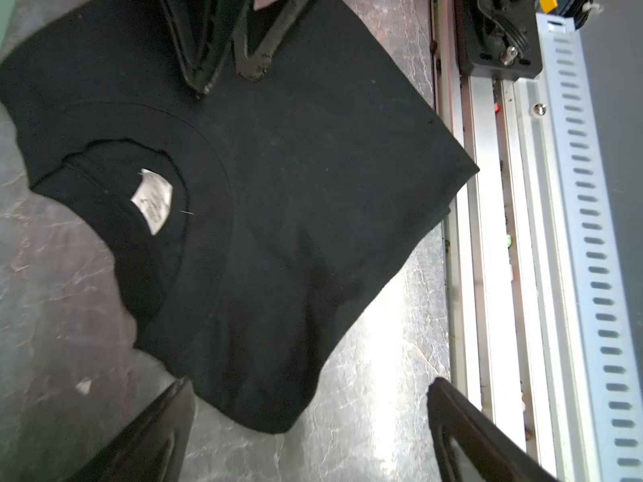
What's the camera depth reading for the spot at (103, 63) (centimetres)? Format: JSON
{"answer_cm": 19.5}

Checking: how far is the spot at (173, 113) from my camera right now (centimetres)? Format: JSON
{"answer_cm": 19.4}

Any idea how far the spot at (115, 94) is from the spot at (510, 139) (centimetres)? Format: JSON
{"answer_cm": 31.6}

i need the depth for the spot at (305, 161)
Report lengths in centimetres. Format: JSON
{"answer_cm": 20.3}

